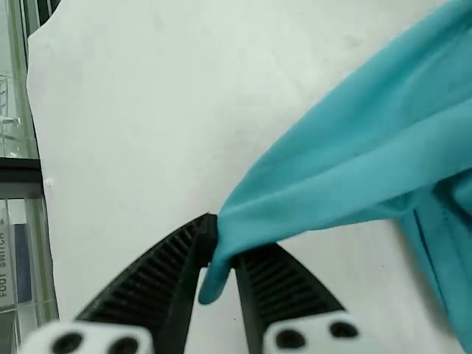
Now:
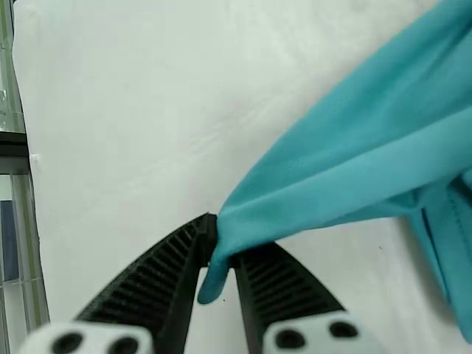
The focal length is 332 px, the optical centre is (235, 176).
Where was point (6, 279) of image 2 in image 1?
[19, 301]
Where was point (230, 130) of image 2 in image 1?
[234, 152]
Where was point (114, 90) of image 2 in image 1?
[124, 116]
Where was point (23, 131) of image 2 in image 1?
[37, 157]
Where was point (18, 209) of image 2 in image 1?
[32, 232]
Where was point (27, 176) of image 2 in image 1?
[41, 200]
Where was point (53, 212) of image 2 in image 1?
[66, 235]
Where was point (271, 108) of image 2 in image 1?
[272, 130]
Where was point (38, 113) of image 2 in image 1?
[51, 140]
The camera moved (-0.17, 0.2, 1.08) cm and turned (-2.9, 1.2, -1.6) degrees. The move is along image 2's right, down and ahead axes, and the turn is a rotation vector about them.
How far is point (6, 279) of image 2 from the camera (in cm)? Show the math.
Same point in image 1: (19, 301)
Lens distortion: small
Without the rotation = (19, 301) rotated by (2.9, -1.2, 1.6) degrees = (10, 278)
Disparity in x = 10 - 6 = 4 px, too small to triangulate
Depth by eye ≈ 48.7 cm
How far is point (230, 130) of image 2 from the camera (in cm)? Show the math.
Same point in image 1: (234, 152)
Lens distortion: small
Without the rotation = (234, 152) rotated by (2.9, -1.2, 1.6) degrees = (228, 135)
Disparity in y = 135 - 130 = 5 px, too small to triangulate
Depth by eye ≈ 22.5 cm
